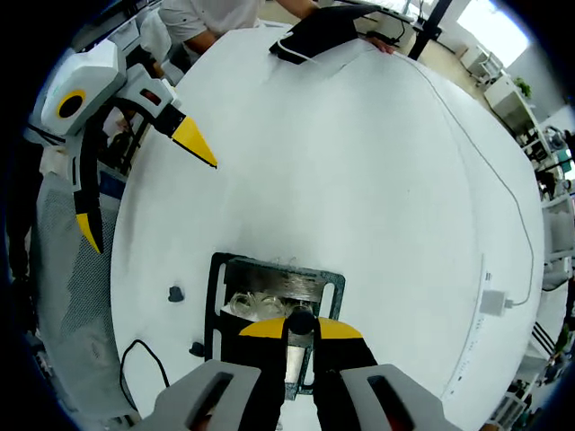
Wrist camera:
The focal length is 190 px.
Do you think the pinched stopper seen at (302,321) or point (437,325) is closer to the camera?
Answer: pinched stopper seen at (302,321)
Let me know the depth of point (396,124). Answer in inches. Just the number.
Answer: 8.6
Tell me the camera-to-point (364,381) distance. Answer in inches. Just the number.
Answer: 1.7
